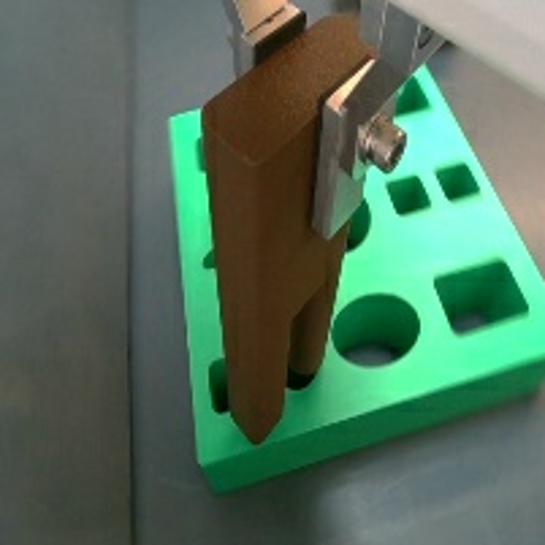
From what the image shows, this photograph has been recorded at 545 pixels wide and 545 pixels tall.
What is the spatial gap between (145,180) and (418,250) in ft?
0.847

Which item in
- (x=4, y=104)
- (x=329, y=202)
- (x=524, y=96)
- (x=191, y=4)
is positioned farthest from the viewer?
(x=191, y=4)

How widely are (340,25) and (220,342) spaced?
17.0 centimetres

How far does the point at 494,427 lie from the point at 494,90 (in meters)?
0.276

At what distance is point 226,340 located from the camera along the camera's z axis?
0.595 ft

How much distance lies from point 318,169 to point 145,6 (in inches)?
20.17

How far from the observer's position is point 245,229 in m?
0.128

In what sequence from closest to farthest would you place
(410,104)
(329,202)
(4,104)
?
(329,202)
(4,104)
(410,104)

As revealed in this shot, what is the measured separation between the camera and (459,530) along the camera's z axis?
0.260 metres

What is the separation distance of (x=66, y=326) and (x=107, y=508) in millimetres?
95

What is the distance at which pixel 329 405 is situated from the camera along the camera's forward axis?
0.248 meters

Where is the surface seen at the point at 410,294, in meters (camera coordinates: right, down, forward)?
(0.090, 0.011, 0.276)

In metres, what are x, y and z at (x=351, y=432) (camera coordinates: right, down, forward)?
(0.048, 0.073, 0.259)

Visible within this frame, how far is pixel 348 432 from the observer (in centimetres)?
25.8

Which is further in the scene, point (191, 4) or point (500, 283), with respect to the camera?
point (191, 4)

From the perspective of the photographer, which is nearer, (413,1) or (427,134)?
(413,1)

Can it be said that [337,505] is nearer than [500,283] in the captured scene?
Yes

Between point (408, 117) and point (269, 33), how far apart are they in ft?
0.813

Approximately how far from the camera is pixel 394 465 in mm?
279

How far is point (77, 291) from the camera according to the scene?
0.309 m

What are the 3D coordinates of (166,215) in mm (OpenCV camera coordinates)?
(-96, -39, 387)

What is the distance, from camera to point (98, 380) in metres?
0.292

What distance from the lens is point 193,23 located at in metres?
0.523
